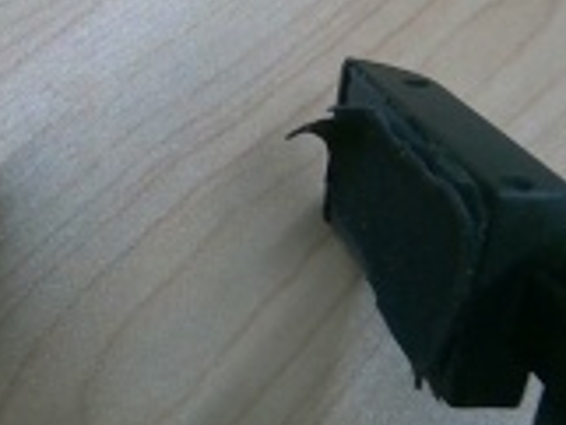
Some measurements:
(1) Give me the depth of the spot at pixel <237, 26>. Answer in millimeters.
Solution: roughly 124 millimeters
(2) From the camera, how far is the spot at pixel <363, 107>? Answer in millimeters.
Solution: roughly 86 millimeters
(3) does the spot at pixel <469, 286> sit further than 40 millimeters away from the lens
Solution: yes
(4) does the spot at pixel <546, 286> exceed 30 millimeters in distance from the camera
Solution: yes
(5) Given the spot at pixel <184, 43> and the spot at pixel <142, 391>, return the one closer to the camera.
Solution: the spot at pixel <142, 391>
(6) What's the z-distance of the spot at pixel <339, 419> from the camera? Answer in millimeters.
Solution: roughly 105 millimeters
